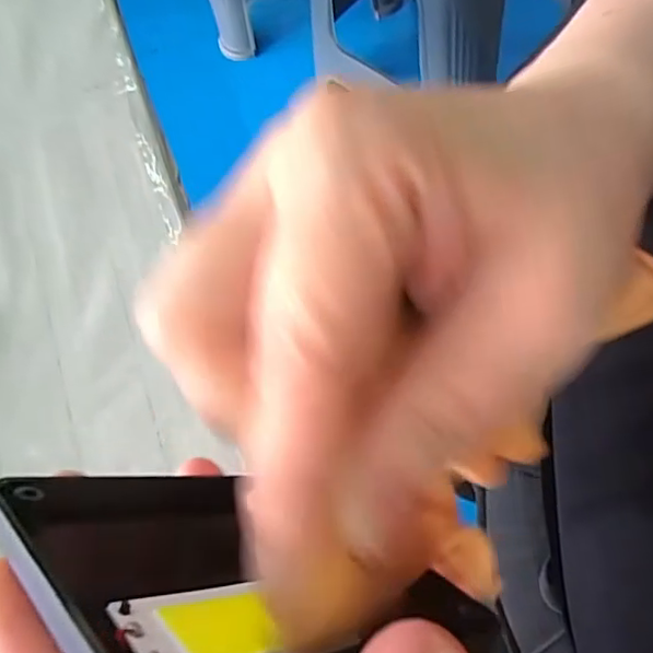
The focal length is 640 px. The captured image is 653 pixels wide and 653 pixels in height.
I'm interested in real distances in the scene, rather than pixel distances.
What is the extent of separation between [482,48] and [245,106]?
57.4 cm

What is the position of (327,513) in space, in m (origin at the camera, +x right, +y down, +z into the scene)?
(0.000, 0.030, 0.104)

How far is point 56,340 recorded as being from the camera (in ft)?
1.064

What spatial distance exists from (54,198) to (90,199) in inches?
0.87

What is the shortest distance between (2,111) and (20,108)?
0.035 ft

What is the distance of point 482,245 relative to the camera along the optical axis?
4.37 inches

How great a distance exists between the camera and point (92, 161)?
14.53 inches

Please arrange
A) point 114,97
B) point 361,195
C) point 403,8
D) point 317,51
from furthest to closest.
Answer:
point 403,8
point 317,51
point 114,97
point 361,195

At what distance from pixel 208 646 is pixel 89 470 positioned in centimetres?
20.6

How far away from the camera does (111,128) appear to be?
1.226 ft

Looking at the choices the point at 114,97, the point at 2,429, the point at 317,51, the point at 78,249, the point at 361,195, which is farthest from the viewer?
the point at 317,51

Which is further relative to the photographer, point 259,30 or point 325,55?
point 259,30

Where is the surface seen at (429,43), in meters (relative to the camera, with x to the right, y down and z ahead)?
(0.165, -0.452, 1.029)

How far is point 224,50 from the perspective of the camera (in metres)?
1.393

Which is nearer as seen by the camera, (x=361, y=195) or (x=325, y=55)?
(x=361, y=195)

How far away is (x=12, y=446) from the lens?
30.5 cm

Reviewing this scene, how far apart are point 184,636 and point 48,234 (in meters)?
0.292

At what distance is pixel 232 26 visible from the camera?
1347 millimetres

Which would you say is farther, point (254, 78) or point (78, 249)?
point (254, 78)

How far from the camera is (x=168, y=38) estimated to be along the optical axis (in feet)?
4.565

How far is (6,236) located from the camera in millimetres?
355

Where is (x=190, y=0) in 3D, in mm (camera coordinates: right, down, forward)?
(-301, -726, 1454)

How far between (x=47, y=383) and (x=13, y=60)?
215mm
